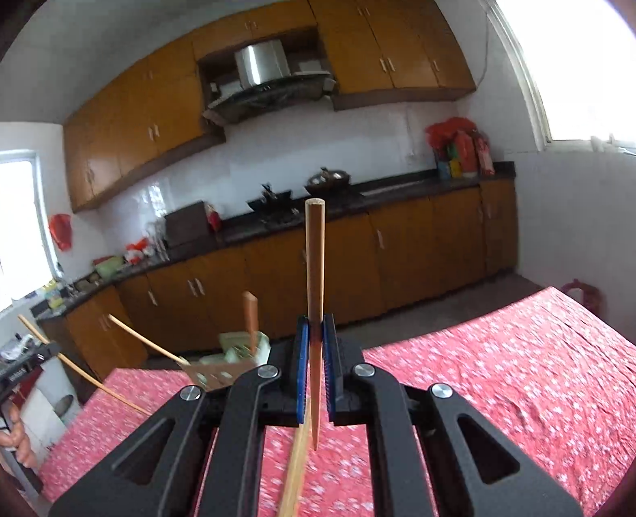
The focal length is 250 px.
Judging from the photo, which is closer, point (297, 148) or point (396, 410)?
point (396, 410)

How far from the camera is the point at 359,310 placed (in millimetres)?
1546

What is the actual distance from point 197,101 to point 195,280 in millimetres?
1207

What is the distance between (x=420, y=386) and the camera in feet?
1.09

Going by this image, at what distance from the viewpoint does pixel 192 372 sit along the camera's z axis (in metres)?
0.29

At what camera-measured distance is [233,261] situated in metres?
1.42

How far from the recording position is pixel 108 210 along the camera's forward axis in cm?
183.2

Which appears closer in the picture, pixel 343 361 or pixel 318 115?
pixel 343 361

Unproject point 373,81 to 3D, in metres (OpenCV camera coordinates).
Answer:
(0.369, -1.161, 1.320)

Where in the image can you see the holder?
(231, 361)

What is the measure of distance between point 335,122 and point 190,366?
1.90 meters

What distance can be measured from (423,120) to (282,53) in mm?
1230

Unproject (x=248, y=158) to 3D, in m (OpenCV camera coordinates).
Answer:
(-0.534, -0.772, 1.784)

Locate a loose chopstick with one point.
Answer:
[294, 479]

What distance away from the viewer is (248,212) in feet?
6.22

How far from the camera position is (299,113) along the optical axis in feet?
5.58

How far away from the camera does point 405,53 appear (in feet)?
4.09

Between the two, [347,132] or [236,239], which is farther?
[347,132]

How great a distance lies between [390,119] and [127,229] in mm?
2554
